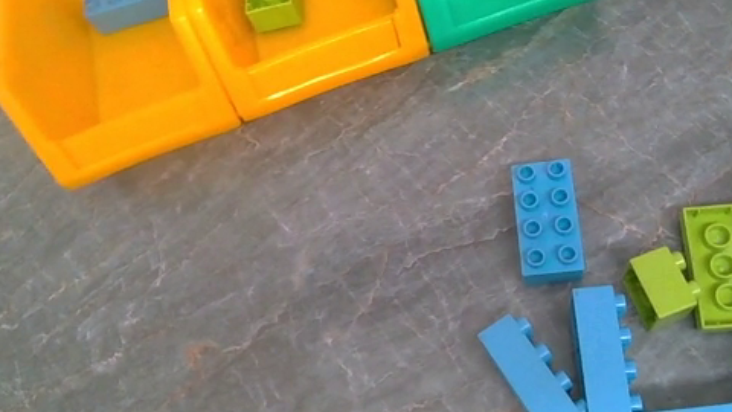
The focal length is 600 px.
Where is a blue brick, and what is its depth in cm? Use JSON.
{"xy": [522, 360], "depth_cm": 28.2}
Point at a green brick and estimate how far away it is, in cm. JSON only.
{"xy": [719, 237], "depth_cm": 30.7}
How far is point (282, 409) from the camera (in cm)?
32.8
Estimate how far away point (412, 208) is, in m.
0.35
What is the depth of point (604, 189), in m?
0.33
